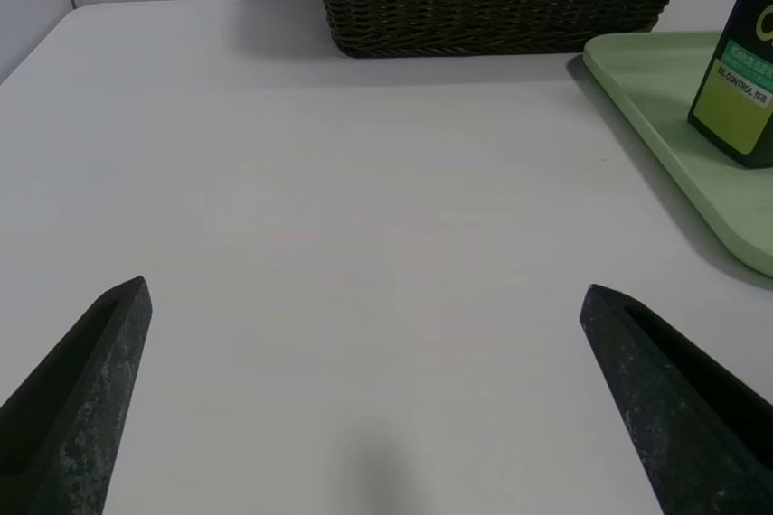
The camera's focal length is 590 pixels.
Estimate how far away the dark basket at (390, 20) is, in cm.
42.6
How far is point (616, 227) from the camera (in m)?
0.281
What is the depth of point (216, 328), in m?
0.246
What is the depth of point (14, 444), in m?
0.078
